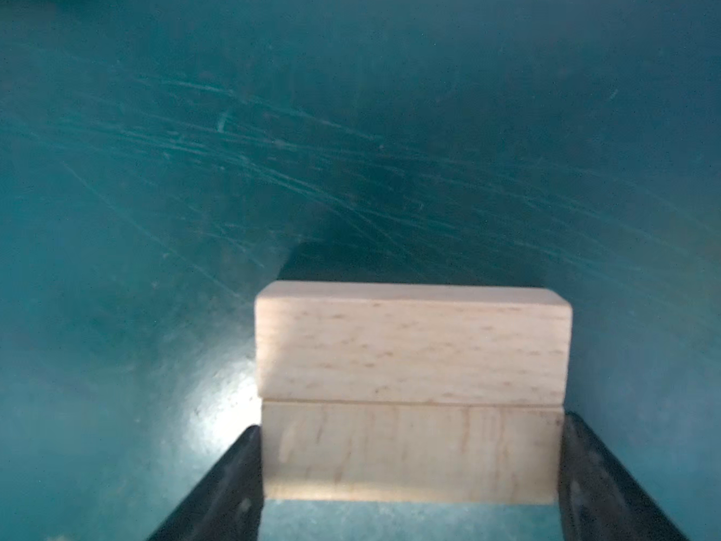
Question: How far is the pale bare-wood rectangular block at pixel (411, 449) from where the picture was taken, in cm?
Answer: Looks like 9.1 cm.

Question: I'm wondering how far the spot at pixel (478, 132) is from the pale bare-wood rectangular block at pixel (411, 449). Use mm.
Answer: It comes to 75 mm.

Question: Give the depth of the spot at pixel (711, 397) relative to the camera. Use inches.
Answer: 3.9 in, roughly.

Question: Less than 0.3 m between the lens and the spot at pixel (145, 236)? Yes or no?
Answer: Yes.

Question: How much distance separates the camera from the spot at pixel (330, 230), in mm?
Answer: The depth is 98 mm.

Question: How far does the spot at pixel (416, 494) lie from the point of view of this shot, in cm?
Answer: It's roughly 9.3 cm from the lens.

